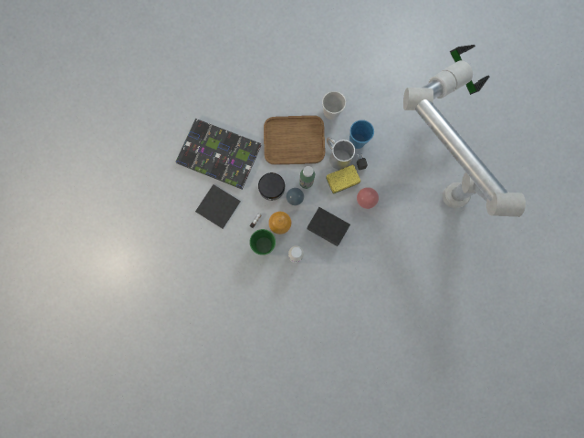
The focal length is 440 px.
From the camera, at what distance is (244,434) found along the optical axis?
51.21 inches

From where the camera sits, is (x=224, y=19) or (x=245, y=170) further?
(x=224, y=19)

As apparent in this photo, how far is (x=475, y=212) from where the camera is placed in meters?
1.426

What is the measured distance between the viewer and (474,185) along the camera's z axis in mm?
1233

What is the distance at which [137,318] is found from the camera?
135.2 centimetres

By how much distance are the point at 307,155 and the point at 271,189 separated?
0.559 feet

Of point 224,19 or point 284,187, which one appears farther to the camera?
point 224,19

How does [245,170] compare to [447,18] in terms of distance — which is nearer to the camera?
[245,170]

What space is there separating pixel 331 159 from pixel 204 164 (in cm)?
40.6

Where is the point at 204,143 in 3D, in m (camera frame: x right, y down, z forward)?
(-0.285, -0.246, 1.432)

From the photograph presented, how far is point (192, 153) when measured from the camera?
1.426 m

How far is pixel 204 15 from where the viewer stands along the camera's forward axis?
1.532 meters

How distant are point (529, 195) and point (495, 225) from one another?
0.146m

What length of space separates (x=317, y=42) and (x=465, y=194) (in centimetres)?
70.4

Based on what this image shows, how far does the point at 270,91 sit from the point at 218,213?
0.446 m

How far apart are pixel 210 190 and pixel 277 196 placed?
0.222 m

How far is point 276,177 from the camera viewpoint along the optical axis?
140.0 centimetres

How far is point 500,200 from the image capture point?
1.072 m

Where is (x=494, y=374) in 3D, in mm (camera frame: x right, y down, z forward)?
(590, 456, 1344)

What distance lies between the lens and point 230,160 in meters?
1.424

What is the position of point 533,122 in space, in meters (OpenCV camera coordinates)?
(0.773, -0.310, 1.480)
